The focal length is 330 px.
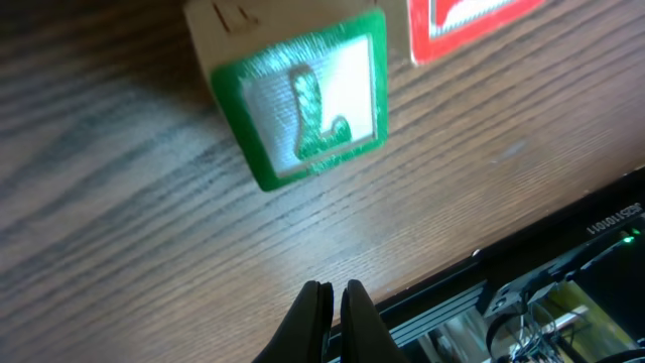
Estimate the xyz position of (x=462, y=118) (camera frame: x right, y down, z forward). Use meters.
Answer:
(0.053, -0.025, 0.125)

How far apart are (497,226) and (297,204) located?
161 millimetres

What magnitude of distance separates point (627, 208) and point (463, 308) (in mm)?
136

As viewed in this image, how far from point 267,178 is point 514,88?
0.110 meters

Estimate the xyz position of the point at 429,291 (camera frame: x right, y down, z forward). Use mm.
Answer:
(77, 79, 237)

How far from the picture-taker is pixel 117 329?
0.132 metres

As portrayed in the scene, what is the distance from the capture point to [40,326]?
11.3 centimetres

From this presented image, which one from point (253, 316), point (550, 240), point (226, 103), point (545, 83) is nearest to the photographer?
point (226, 103)

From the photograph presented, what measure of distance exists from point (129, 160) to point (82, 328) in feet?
0.274

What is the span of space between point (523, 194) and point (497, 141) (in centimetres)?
7.3

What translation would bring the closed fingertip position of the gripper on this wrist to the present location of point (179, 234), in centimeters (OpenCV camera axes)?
(-4.7, -1.6, 1.4)

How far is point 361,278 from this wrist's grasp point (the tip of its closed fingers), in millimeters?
101

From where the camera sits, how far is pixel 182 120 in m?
0.082

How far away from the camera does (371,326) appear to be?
0.066m

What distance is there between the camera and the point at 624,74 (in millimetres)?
149

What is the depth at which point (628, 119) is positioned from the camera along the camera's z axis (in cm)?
18.4

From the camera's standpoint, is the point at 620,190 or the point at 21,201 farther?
the point at 620,190

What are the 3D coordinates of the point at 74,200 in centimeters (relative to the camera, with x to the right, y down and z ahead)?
(-6.6, 0.5, 8.5)

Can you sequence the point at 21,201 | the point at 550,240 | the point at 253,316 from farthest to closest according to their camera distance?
the point at 550,240 > the point at 253,316 > the point at 21,201

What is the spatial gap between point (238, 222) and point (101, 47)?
67mm

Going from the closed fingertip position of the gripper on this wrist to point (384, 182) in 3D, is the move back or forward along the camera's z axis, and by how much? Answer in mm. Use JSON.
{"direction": "forward", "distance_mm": 38}

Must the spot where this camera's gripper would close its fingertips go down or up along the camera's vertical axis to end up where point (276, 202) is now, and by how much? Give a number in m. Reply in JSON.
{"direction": "up", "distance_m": 0.027}

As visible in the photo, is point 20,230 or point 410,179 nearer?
point 20,230

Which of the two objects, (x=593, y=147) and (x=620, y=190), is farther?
(x=620, y=190)

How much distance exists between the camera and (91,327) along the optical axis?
0.408 ft

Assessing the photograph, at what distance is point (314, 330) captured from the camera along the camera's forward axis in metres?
0.065

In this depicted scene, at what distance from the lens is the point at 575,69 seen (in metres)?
0.132
